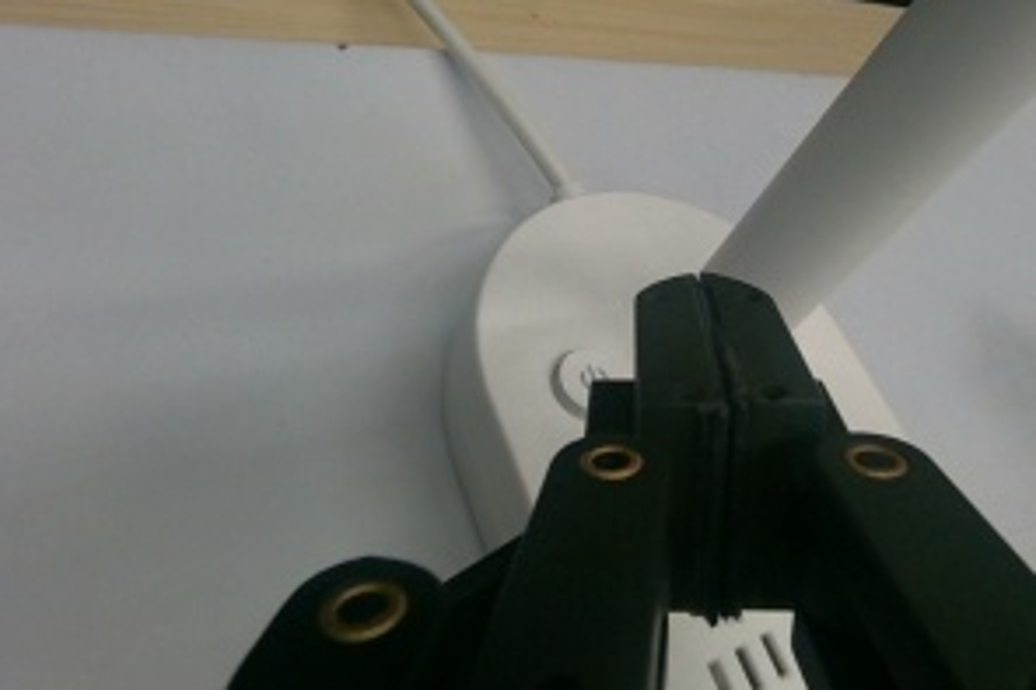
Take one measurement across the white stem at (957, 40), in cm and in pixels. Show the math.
Real size ≈ 2.0 cm
Edges: (918, 0), (1020, 106)
Size in the image = sqrt((1020 - 918)^2 + (106 - 0)^2) = 147 px
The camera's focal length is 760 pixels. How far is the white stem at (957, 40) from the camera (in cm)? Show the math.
Depth = focal length * real size / size in the image = 760 * 2.0 / 147 = 10.3 cm
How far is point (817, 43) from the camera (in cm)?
40.5
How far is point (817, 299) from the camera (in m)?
0.135
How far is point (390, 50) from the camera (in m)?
0.233
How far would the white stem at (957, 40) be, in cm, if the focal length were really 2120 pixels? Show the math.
Depth = focal length * real size / size in the image = 2120 * 2.0 / 147 = 28.8 cm
